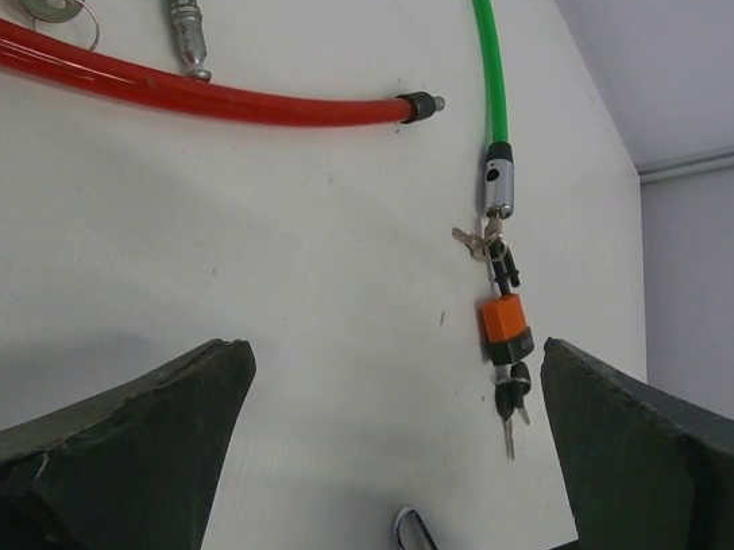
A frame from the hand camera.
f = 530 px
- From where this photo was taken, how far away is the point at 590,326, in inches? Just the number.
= 21.9
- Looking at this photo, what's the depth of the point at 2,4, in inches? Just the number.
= 6.1
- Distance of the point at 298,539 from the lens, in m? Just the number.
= 0.215
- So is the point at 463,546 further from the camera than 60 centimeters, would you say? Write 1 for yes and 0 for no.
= 0
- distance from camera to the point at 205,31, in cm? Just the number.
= 21.0
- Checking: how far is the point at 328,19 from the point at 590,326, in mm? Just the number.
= 429
